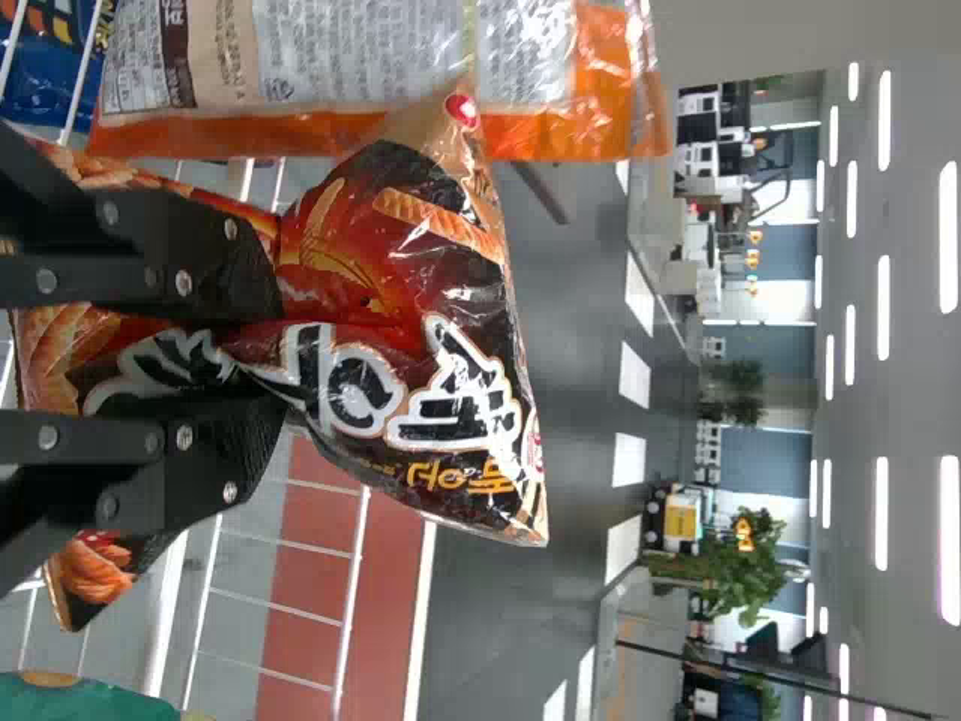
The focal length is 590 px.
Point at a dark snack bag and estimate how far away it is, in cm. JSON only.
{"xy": [395, 349], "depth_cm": 14.5}
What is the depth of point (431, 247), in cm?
15.2
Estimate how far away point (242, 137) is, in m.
0.223
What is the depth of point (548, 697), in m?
3.845
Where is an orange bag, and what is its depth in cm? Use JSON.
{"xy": [242, 78], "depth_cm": 20.8}
